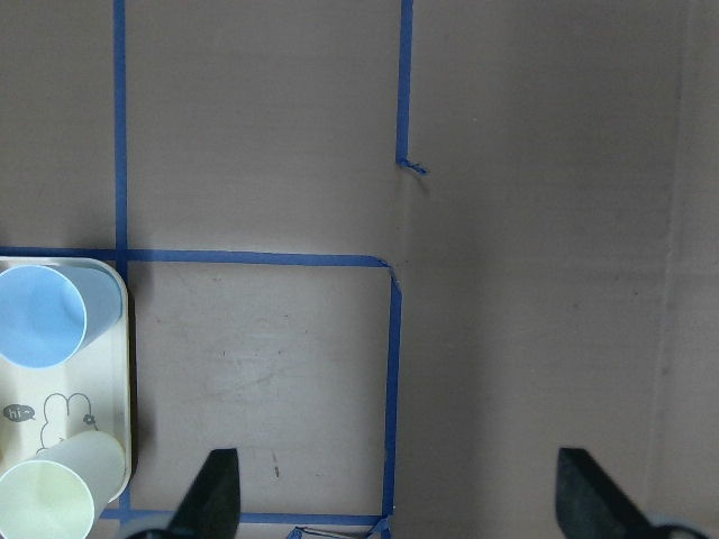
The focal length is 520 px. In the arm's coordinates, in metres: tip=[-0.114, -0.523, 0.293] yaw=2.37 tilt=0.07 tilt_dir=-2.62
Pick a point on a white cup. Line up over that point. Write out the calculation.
White cup: pixel (56, 493)
Where the gripper would land: (373, 319)
Gap right in the picture: about -0.278 m
Gap up in the picture: about -0.145 m
Picture right, in the arm's axes = (cos(yaw), sin(yaw)) = (cos(2.37), sin(2.37)) = (-0.717, 0.697)
Picture up, in the arm's axes = (-sin(yaw), cos(yaw)) = (-0.697, -0.717)
Move = gap right * picture right + gap up * picture up = -0.278 * (-0.717, 0.697) + (-0.145) * (-0.697, -0.717) = (0.300, -0.090) m
Goal = tip + move = (-0.114, -0.523) + (0.300, -0.090) = (0.186, -0.613) m
Distance to move = sqrt(0.300^2 + (-0.090)^2) = 0.313 m
Lined up already (within 0.02 m)? 0.313 >= 0.02, so no
